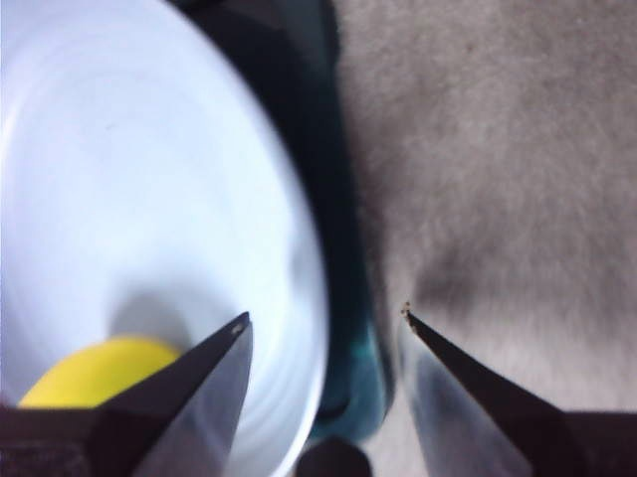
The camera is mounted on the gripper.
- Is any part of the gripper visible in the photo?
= Yes, at the bottom edge.
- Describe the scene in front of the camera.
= A white plate fills much of the left side, with a rounded yellow object on it near the bottom. The plate overlaps a dark, flat object with a rounded corner, and a grey-brown surface takes up the right side. The two fingers of a gripper reach in from the bottom, and the view is rather blurry.
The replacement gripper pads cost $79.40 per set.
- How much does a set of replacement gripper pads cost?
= A set of replacement gripper pads costs $79.40.
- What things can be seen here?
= A white plate, a yellow object, a dark flat object under the plate, a grey-brown surface and two gripper fingers are in view.
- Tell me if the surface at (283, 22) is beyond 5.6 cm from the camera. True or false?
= True.
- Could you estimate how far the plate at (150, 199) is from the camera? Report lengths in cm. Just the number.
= 17.7
